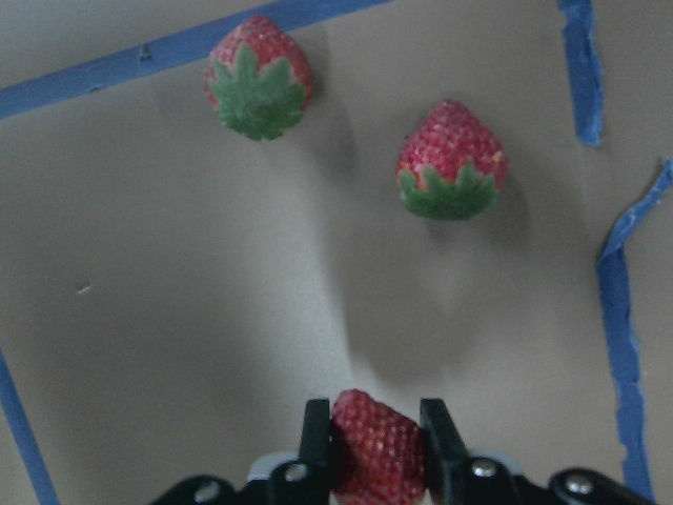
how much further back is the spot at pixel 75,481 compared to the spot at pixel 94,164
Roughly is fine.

around 0.03 m

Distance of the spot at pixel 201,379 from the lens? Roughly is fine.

around 0.19 m

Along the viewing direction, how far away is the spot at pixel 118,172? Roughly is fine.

around 0.17 m

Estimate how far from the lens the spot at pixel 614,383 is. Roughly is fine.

around 0.17 m

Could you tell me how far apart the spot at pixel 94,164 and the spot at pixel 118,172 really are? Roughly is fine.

around 0.01 m

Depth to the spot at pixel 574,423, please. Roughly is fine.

around 0.17 m

